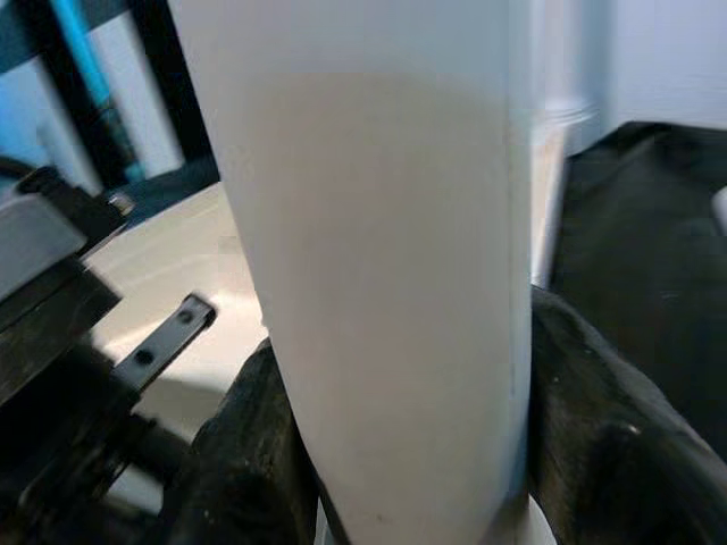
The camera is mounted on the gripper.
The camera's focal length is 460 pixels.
How far away from the viewer does pixel (76,329) sit?
1: 1 centimetre 2: 9 centimetres 3: 2 centimetres 4: 4 centimetres
-> 2: 9 centimetres
How far away from the viewer does pixel (378,433) sit?
1: 6 centimetres 2: 3 centimetres 3: 11 centimetres
-> 1: 6 centimetres
How far away from the viewer does pixel (206,428) sit?
1: 6 centimetres 2: 3 centimetres 3: 27 centimetres 4: 13 centimetres
-> 1: 6 centimetres
How far away from the viewer does pixel (609,126) sit?
1: 54 centimetres 2: 114 centimetres
-> 1: 54 centimetres
